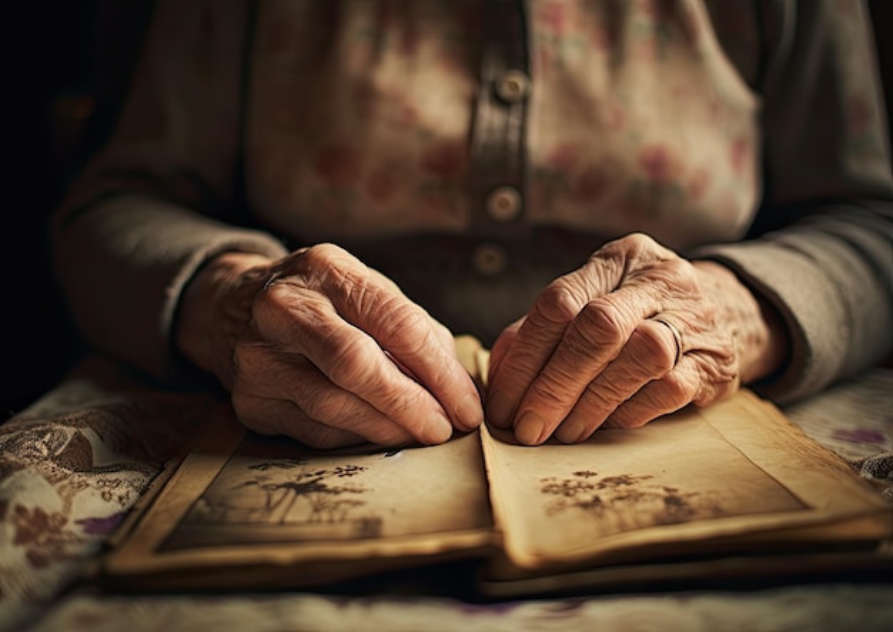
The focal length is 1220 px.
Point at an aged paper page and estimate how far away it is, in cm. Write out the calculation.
Pixel: (311, 507)
Opposite edges: (143, 518), (485, 492)
Size in the image = sqrt((485 - 143)**2 + (518 - 492)**2) = 343 px
True size ~ 15.0 cm
Depth = focal length * true size / size in the image = 1220 * 15.0 / 343 = 53.4 cm
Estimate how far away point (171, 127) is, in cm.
78.6
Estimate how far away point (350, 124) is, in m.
0.745
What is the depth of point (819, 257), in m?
0.726
